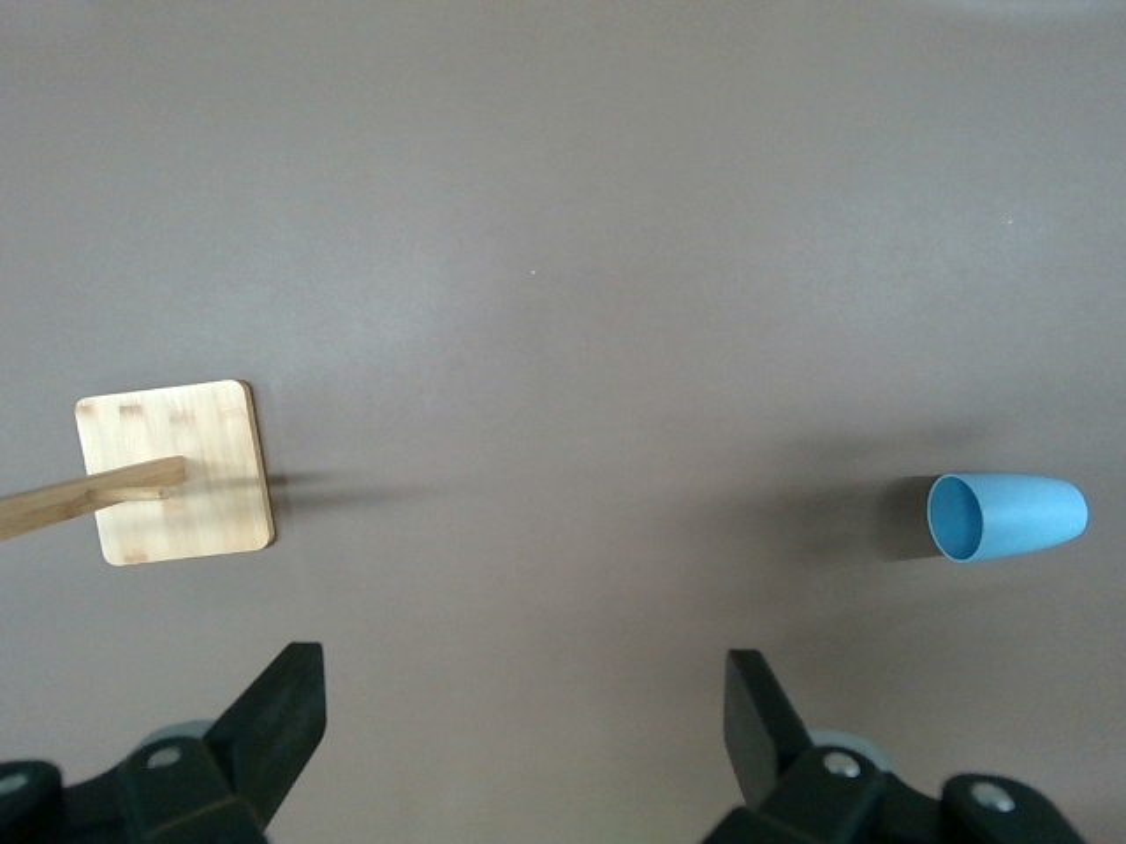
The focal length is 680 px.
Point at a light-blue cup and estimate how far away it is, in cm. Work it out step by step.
Pixel: (982, 514)
Opposite edges: (1007, 475), (1007, 554)
Apparent span = 554 - 475 = 79 px
Actual span ≈ 6.8 cm
Distance = focal length * actual span / apparent span = 680 * 6.8 / 79 = 58.5 cm
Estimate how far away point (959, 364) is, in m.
0.625
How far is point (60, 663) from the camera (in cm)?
65.7
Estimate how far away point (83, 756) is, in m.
0.668
